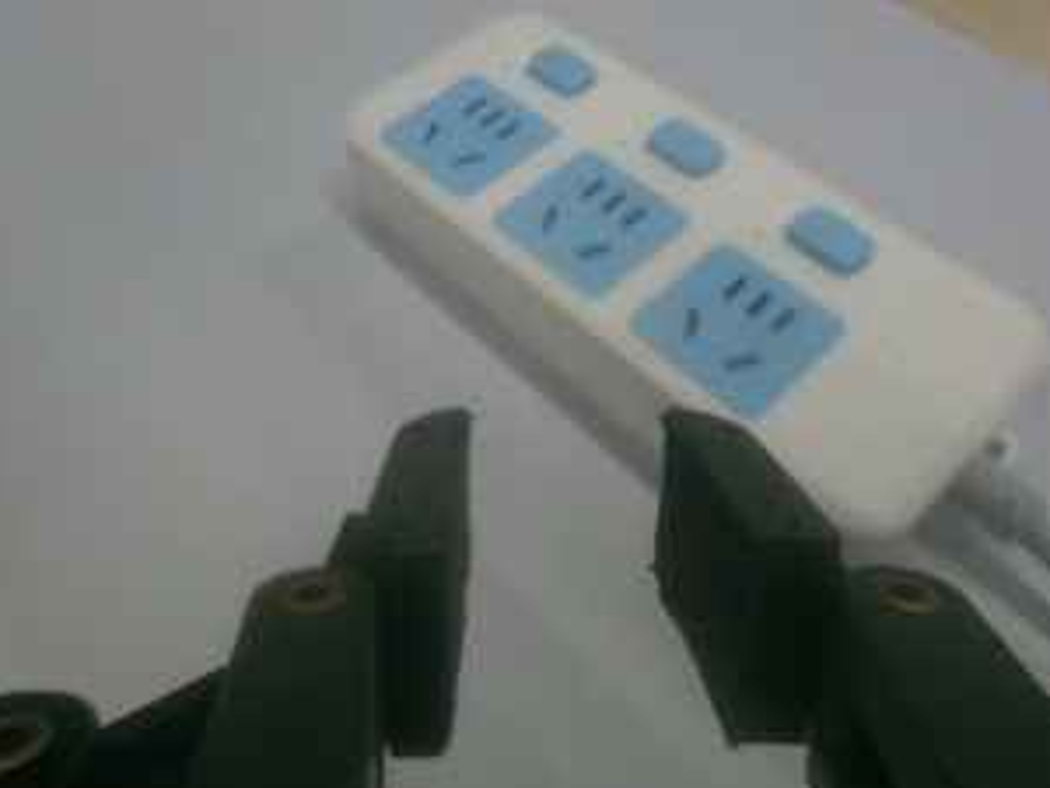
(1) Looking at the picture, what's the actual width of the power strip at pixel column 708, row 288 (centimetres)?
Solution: 7.6 cm
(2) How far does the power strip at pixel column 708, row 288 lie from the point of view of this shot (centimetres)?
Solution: 16.7 cm
